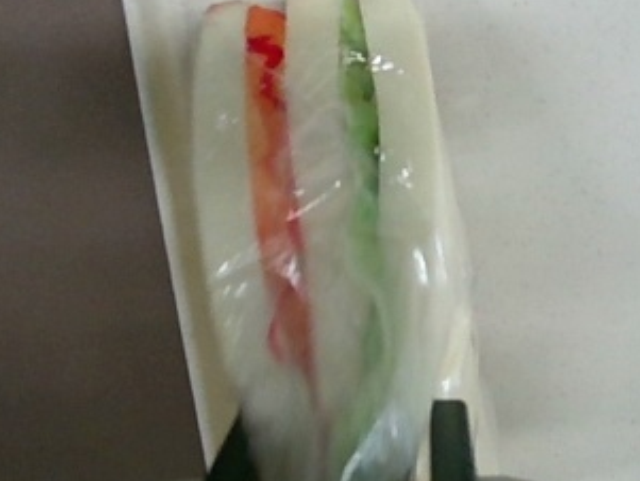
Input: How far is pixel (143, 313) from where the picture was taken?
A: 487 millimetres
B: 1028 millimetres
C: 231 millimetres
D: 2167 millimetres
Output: C: 231 millimetres
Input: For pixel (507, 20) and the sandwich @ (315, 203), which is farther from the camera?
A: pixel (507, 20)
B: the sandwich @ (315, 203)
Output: A: pixel (507, 20)
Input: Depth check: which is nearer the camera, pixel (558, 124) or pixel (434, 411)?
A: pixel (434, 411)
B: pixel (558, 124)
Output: A: pixel (434, 411)
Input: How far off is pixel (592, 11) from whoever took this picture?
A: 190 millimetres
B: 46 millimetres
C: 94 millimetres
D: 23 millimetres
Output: A: 190 millimetres
